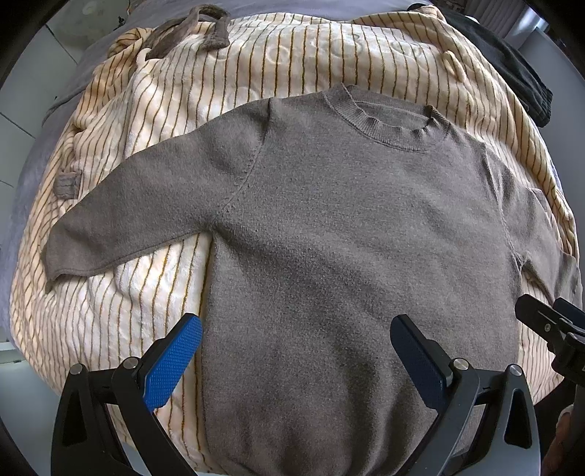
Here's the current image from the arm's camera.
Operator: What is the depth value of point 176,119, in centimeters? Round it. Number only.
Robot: 26
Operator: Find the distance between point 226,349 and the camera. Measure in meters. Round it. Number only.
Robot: 0.20
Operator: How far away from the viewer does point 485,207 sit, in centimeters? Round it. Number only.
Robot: 23
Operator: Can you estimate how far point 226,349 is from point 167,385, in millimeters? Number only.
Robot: 143
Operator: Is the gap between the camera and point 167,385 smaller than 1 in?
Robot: no
